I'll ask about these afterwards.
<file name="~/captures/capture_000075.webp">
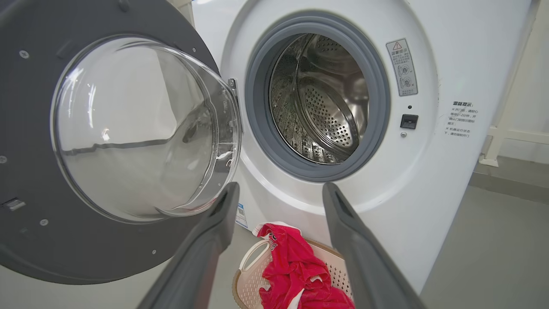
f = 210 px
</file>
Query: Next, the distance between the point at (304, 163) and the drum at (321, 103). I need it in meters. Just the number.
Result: 0.302
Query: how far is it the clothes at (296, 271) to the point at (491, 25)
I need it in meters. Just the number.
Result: 0.534
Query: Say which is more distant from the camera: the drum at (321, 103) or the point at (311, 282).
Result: drum at (321, 103)
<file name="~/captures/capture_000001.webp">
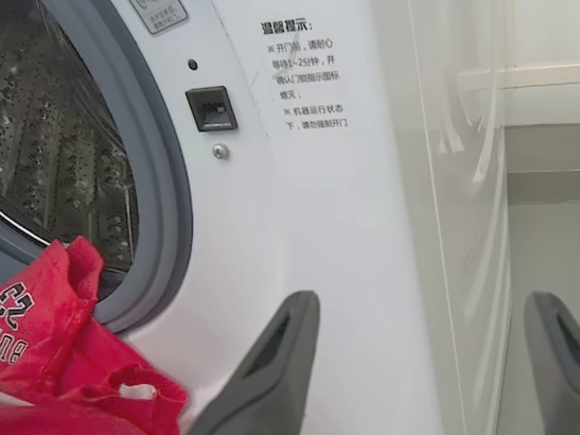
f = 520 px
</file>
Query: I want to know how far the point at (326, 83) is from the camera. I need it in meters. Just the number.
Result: 0.212
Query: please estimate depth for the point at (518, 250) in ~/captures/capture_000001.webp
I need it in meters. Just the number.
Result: 0.819
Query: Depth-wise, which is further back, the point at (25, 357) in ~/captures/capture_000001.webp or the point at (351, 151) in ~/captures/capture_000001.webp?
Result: point at (25, 357) in ~/captures/capture_000001.webp
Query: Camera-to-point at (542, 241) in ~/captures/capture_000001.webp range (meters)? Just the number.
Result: 0.832
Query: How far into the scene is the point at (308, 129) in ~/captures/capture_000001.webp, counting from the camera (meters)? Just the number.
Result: 0.227
